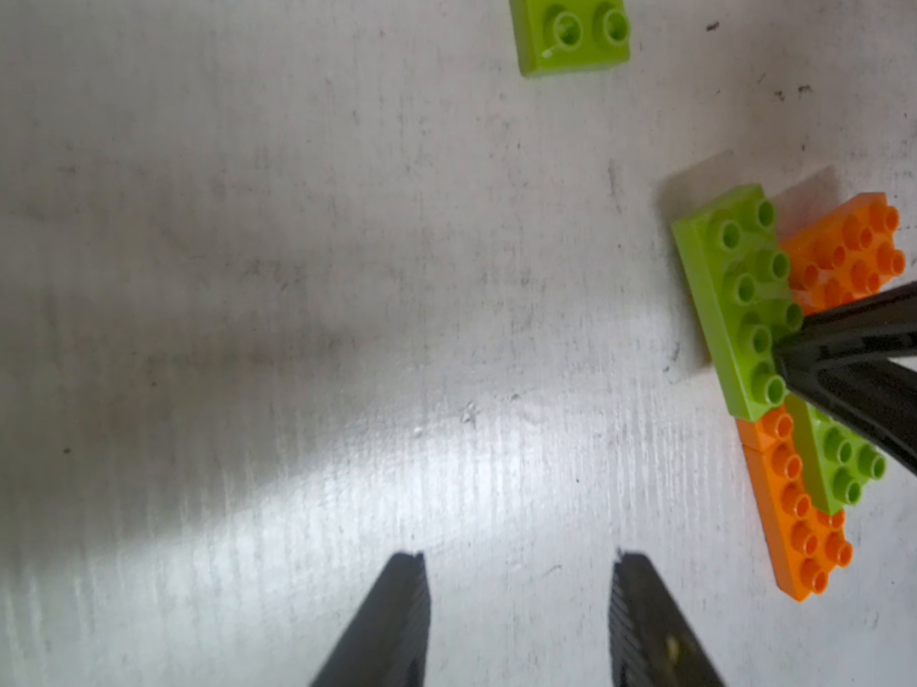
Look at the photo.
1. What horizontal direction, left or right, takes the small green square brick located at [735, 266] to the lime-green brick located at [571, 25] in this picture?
left
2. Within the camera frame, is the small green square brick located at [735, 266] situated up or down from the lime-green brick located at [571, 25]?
down
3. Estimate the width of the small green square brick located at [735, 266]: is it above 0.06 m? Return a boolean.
false
